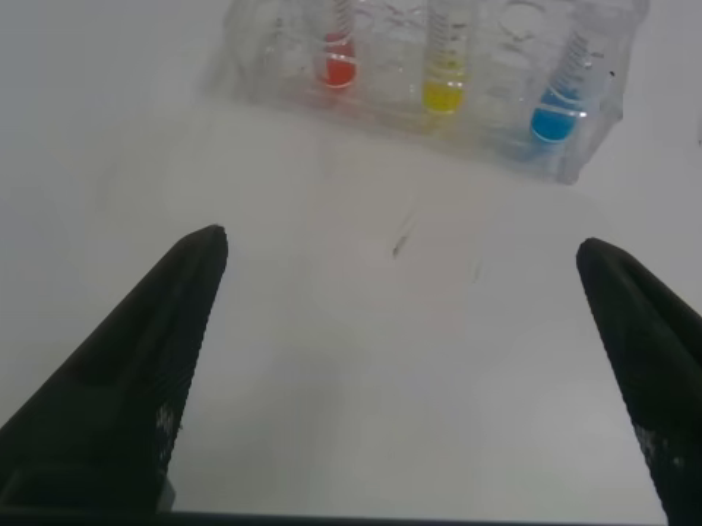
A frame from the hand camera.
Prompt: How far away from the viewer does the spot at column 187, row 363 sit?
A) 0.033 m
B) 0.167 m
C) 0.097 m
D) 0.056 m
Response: C

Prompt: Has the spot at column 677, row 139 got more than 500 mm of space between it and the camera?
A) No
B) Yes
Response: A

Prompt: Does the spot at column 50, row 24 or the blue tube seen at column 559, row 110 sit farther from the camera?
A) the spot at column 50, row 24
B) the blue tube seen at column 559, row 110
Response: A

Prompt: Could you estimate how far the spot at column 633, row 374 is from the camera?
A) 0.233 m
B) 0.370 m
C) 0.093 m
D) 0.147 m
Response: C

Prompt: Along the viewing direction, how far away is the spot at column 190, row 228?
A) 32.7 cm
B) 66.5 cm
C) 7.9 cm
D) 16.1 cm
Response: A

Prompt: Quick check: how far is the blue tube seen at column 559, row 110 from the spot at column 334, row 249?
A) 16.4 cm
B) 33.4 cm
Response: A

